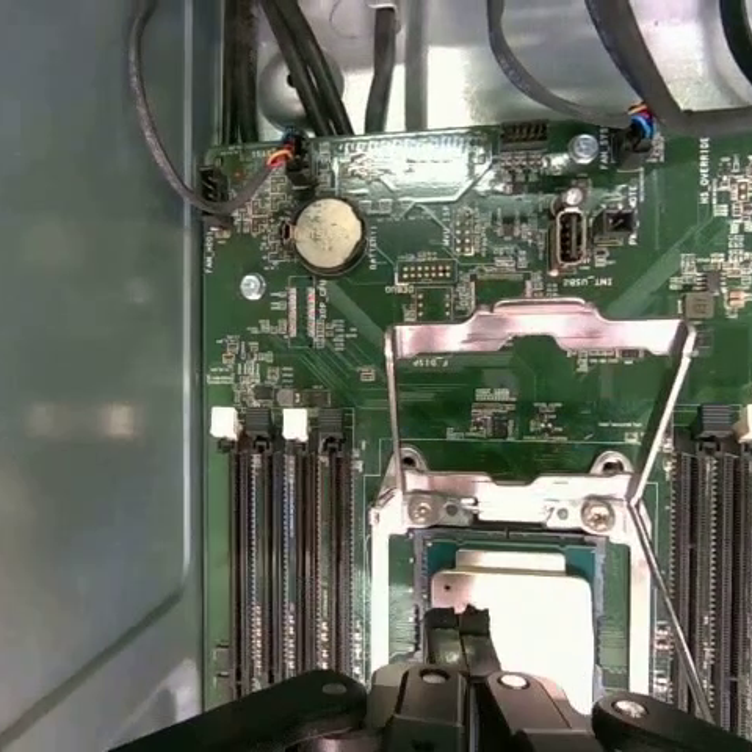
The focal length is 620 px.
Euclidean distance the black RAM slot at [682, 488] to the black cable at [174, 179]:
0.156 metres
